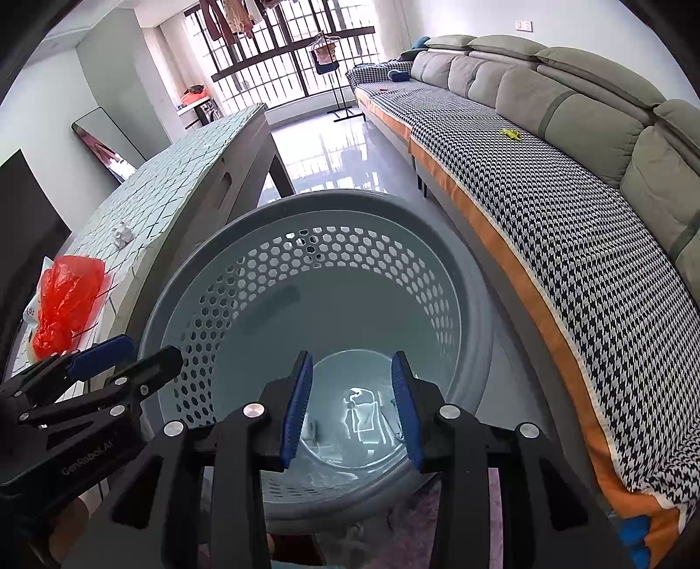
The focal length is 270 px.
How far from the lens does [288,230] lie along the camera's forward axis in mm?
259

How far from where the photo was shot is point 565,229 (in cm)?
45.6

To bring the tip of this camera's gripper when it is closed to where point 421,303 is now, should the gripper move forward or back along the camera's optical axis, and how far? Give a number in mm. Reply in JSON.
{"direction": "forward", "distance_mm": 107}

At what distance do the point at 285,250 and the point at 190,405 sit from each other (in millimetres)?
181

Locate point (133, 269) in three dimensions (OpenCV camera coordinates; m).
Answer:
(-0.215, -0.029, 0.200)

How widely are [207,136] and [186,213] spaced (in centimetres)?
49.4

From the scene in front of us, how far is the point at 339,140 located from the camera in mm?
2183

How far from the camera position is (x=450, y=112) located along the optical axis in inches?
40.49

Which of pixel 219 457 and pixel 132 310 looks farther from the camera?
pixel 132 310

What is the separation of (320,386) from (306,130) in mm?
3072

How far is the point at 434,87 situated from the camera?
1.51 m

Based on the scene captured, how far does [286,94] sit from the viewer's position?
9.324 feet

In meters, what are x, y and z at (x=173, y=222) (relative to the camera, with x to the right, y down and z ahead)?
(-0.197, -0.085, 0.242)

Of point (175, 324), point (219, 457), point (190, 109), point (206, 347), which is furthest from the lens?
point (190, 109)

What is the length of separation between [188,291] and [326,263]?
148mm

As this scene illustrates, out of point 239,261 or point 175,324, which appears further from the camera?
point 239,261

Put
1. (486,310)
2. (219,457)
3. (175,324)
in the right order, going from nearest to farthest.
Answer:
(219,457), (486,310), (175,324)

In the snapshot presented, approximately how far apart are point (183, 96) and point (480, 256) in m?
3.57

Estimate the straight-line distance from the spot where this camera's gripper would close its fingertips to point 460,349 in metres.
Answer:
0.06

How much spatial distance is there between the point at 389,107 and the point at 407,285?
1433 mm

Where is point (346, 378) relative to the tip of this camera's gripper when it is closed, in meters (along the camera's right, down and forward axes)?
(-0.008, 0.080, 0.254)

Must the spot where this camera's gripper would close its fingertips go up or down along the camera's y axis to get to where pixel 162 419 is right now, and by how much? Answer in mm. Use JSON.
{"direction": "down", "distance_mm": 50}

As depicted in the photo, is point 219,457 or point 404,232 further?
point 404,232

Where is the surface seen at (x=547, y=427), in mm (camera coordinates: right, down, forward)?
(573, 375, 563)

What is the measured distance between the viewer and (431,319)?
0.730ft

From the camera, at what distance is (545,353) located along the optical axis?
491mm

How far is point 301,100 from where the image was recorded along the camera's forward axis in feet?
9.23
